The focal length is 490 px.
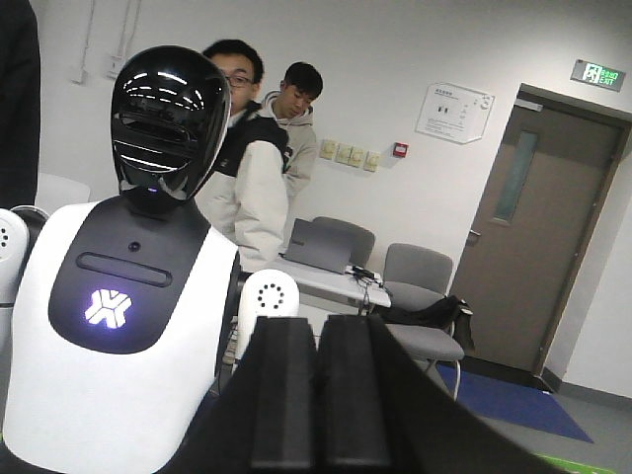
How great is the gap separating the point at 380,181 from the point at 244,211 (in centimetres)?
196.4

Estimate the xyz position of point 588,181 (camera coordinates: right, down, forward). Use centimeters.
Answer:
(211.9, -31.6, 379.2)

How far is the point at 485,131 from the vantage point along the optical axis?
346.3 cm

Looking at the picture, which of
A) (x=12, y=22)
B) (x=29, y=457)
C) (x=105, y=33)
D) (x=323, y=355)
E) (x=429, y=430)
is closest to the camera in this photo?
(x=429, y=430)

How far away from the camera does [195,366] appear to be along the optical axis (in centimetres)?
70.8

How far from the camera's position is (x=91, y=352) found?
0.658 m

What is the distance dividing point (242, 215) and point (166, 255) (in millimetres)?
967

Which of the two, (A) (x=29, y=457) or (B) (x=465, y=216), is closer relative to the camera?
(A) (x=29, y=457)

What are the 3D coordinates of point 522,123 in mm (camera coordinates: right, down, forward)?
(1572, -740, 3689)

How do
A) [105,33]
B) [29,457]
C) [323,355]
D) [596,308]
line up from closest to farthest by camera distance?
[323,355] < [29,457] < [105,33] < [596,308]

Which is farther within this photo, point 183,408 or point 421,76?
point 421,76

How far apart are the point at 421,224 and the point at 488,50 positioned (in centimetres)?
128.4

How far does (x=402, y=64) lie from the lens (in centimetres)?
336.9

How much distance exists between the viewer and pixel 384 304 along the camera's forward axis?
2.198m

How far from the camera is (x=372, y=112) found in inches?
134.26

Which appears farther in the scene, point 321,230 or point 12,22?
point 321,230

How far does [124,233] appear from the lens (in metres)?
0.715

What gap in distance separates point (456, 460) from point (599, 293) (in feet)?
13.518

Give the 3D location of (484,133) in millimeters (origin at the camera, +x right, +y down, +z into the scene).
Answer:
(1206, -626, 3465)

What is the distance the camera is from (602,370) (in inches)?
144.87

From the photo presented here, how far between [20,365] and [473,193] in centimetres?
327.3

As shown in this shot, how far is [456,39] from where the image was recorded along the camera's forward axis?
11.004 feet

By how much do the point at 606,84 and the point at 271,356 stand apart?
13.283 ft
